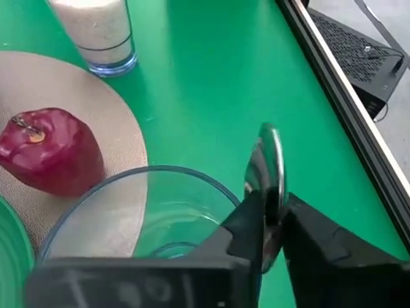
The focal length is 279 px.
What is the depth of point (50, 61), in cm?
34.6
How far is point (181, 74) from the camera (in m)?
0.360
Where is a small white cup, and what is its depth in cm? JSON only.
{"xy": [96, 30], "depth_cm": 28.5}
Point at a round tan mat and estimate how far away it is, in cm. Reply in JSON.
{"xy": [110, 128], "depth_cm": 30.6}
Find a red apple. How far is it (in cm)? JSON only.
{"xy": [48, 151], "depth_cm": 20.2}
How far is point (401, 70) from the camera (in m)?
0.827
